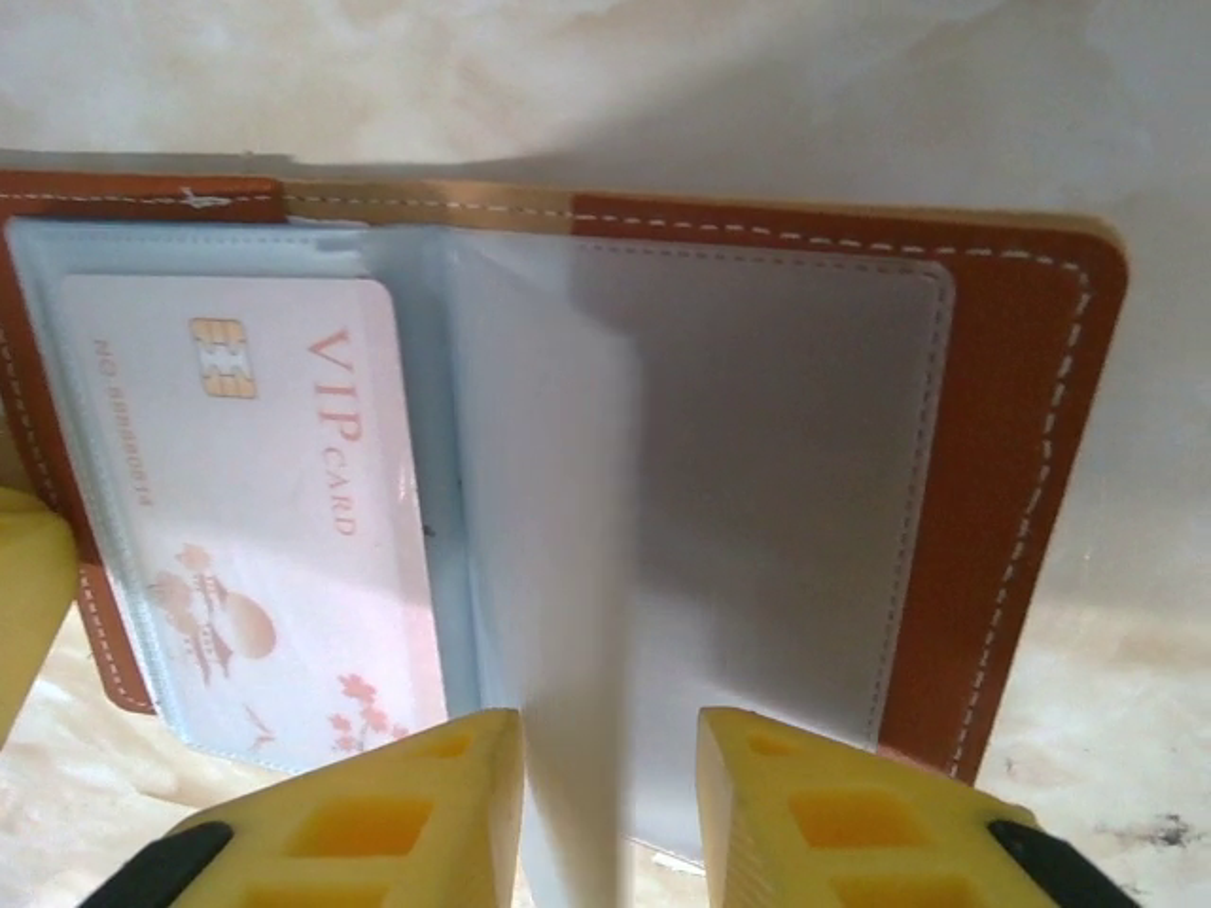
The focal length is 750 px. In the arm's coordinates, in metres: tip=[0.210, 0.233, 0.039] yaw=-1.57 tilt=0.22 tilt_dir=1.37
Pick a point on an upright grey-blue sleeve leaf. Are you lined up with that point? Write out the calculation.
Upright grey-blue sleeve leaf: pixel (570, 570)
Spot straight below the gripper: (645, 624)
Gap right in the picture ≈ -0.011 m
Gap up in the picture ≈ 0.010 m
Picture right, in the arm's axes = (cos(yaw), sin(yaw)) = (cos(-1.57), sin(-1.57)) = (0.001, -1.000)
Picture up, in the arm's axes = (-sin(yaw), cos(yaw)) = (1.000, 0.001)
Move = gap right × picture right + gap up × picture up = -0.011 × (0.001, -1.000) + 0.010 × (1.000, 0.001) = (0.010, 0.011) m
Target = tip + move = (0.210, 0.233) + (0.010, 0.011) = (0.220, 0.244) m
Length of the move = √(0.010² + 0.011²) = 0.015 m
Lined up (within 0.02 m)? 0.015 < 0.02, so yes
